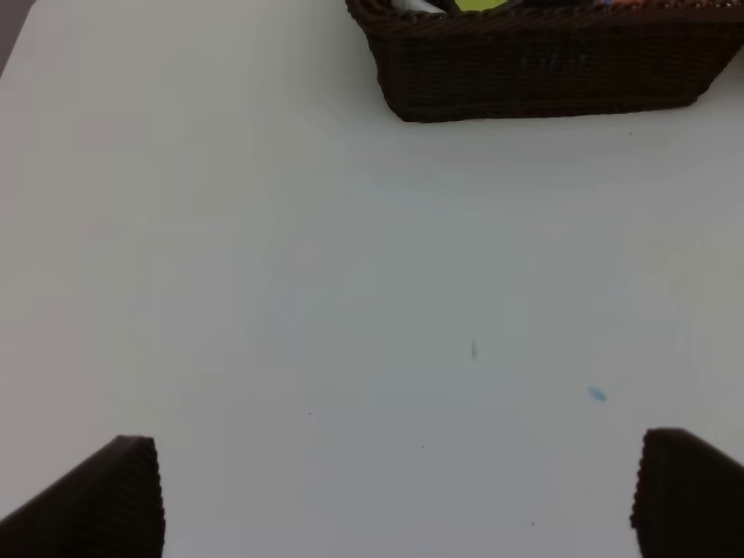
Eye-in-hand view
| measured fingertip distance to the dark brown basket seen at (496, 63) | 0.42 m |
